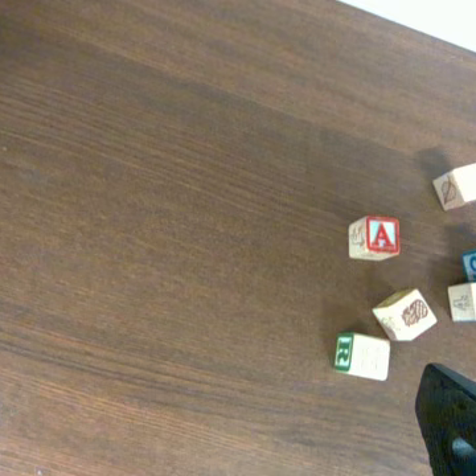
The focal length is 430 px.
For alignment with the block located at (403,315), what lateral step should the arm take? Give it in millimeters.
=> right: 155 mm
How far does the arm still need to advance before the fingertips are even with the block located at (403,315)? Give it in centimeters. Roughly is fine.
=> 21 cm
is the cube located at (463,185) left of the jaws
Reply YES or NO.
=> NO
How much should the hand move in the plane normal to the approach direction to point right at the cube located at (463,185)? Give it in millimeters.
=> right: 227 mm / down: 53 mm
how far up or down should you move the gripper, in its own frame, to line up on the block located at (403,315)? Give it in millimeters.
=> down: 132 mm
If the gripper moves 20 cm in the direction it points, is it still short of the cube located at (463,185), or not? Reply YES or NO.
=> YES
